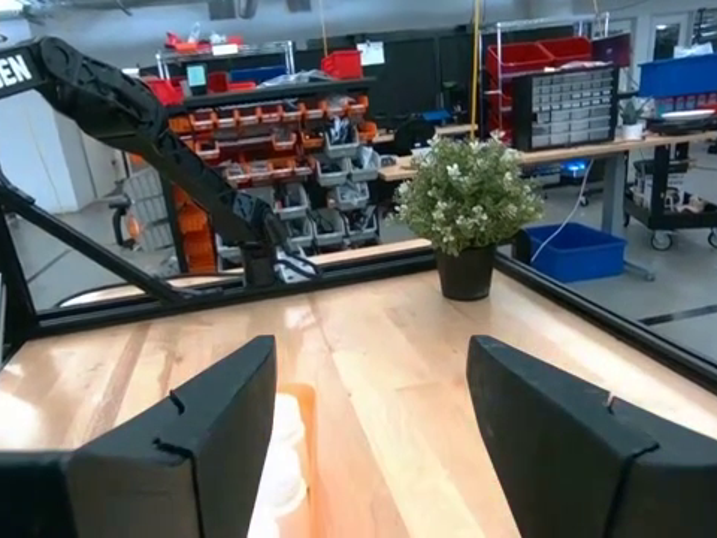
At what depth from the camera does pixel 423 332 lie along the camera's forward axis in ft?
1.931

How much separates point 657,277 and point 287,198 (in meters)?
2.028

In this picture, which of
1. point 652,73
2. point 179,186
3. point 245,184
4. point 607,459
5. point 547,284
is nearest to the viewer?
point 607,459

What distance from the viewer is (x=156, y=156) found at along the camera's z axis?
20.98 inches

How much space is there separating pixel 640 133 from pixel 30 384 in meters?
2.978

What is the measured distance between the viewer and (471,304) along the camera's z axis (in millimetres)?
656

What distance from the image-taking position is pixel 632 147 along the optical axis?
251.1 cm

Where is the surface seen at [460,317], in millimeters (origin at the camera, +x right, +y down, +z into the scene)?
(127, 61, 620)

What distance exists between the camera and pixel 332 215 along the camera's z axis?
238.2 centimetres

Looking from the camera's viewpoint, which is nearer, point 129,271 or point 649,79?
point 129,271

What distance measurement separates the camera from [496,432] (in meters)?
0.092

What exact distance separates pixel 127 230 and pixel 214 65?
1.650 metres

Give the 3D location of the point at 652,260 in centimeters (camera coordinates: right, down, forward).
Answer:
(171.4, -4.8, 294.8)

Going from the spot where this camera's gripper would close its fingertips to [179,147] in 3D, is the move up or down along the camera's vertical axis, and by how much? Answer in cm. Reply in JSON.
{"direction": "up", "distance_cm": 16.3}

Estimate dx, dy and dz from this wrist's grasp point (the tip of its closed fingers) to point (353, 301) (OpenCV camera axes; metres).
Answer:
(-0.012, 0.027, 0.595)

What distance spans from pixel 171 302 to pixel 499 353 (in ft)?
2.272

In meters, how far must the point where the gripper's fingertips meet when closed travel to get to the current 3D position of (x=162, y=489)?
0.065

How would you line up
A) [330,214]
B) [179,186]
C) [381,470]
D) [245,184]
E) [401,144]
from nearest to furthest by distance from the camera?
[381,470] < [179,186] < [245,184] < [330,214] < [401,144]

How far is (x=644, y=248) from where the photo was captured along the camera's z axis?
3.148 meters

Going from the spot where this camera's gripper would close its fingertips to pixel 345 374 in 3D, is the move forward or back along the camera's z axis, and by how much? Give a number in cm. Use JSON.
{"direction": "forward", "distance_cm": 40.5}

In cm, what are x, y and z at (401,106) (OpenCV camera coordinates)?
(37.6, -147.4, 443.7)

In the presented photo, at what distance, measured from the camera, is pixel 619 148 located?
251.4 centimetres

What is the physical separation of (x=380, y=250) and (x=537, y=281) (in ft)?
0.939

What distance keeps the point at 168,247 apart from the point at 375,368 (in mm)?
2477

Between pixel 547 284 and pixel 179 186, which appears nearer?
pixel 179 186

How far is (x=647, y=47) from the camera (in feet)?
16.025
